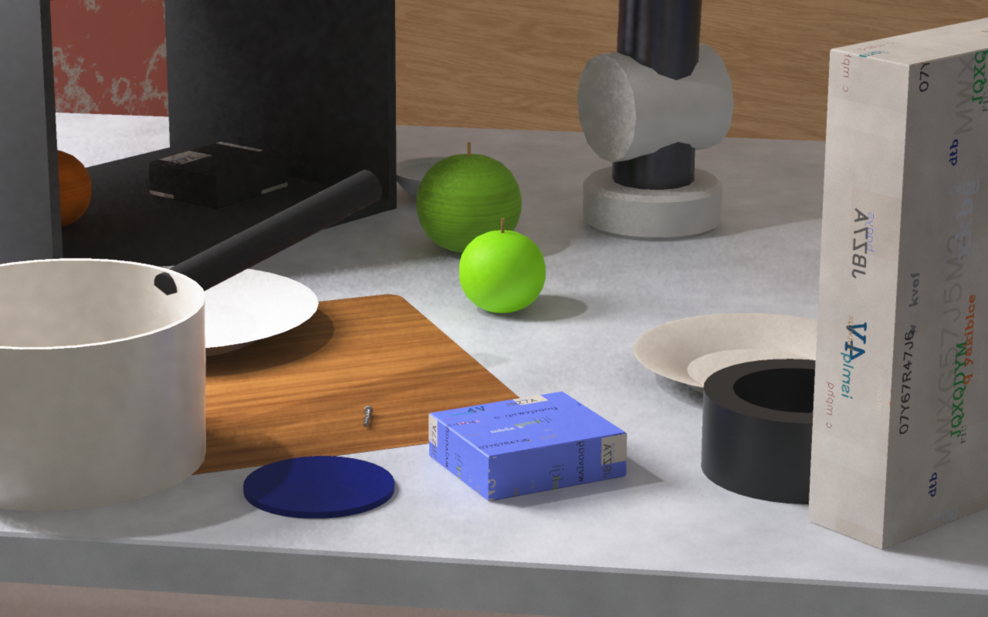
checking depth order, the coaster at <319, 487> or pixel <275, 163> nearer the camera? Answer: the coaster at <319, 487>
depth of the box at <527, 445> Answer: about 1.40 metres
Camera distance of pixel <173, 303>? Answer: about 1.48 metres
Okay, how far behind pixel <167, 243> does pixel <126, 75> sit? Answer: about 3.21 metres
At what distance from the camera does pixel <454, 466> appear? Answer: about 1.42 metres
